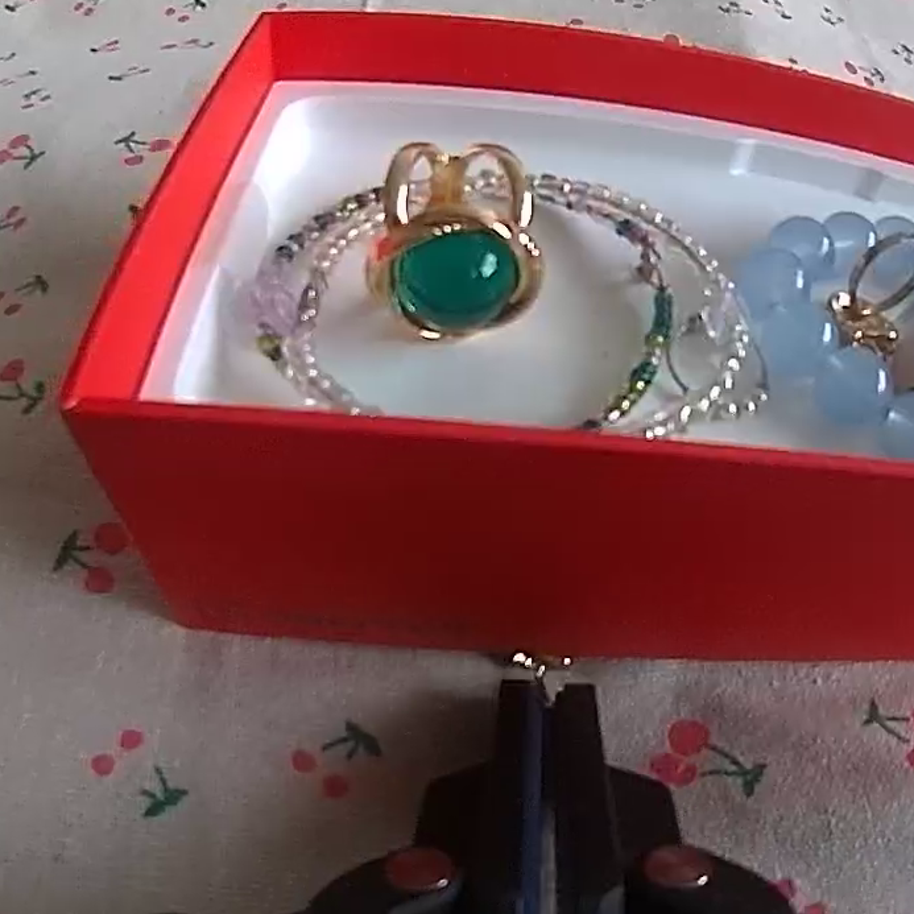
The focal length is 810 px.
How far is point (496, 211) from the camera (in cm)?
9.9
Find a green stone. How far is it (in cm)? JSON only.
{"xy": [457, 281], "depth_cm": 10.0}
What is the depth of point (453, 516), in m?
0.09
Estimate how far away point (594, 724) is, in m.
0.11
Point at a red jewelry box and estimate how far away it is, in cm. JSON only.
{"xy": [317, 525], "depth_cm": 8.8}
